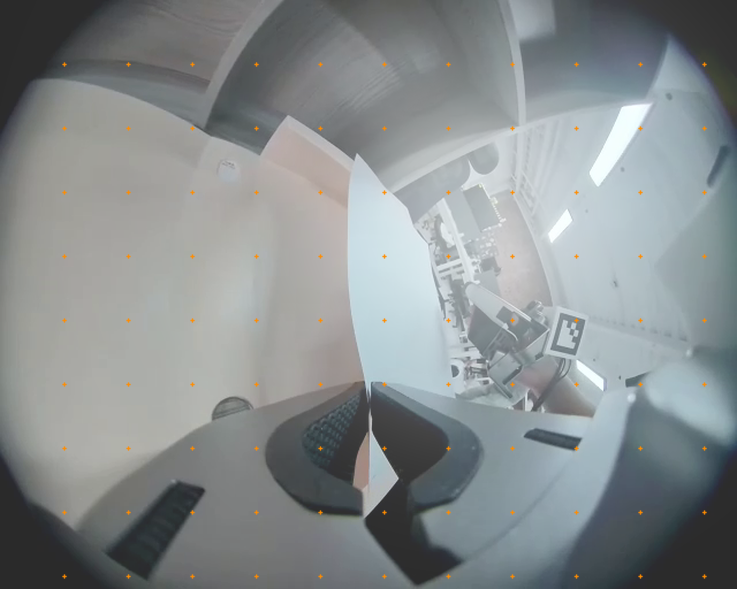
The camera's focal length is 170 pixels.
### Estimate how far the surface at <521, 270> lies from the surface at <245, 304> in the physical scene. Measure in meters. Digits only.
4.92

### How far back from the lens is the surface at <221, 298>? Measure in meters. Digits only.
0.10

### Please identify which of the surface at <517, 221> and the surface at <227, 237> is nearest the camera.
surface at <227, 237>

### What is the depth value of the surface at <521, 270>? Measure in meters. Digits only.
3.27

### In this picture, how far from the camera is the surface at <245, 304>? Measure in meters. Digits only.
0.11

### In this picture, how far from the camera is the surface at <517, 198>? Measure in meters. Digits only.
3.09

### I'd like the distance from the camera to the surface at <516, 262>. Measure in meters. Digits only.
3.31

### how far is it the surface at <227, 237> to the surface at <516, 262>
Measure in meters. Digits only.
4.91

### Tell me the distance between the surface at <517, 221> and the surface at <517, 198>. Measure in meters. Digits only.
0.60

